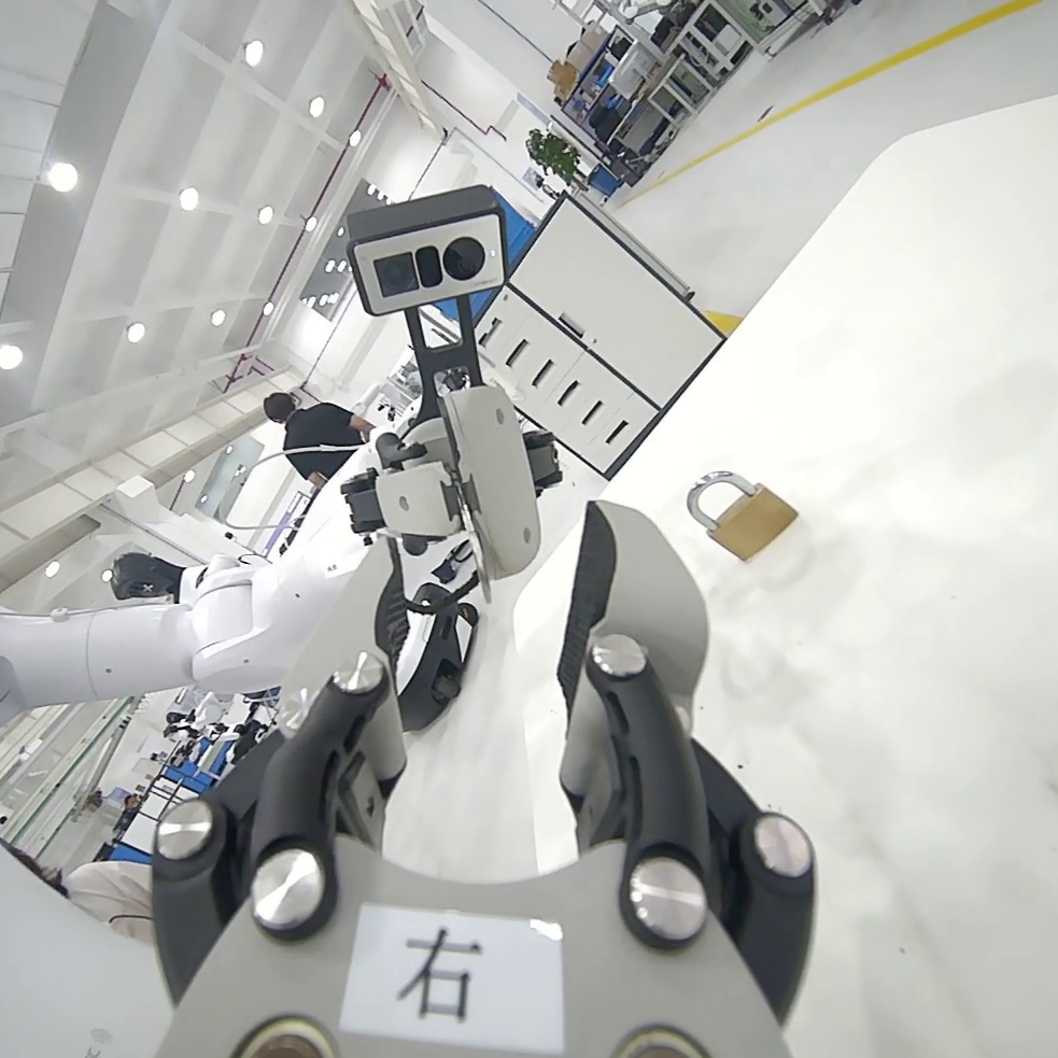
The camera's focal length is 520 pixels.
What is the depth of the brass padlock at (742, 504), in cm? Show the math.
Actual span ≈ 4.1 cm
Opposite edges: (714, 540), (758, 484)
Apparent span = √((758 - 714)² + (540 - 484)²) = 71 px
Depth = focal length · actual span / apparent span = 520 · 4.1 / 71 = 30.0 cm
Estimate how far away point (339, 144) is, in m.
5.56
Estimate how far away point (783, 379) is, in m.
0.39
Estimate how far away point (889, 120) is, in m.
1.92
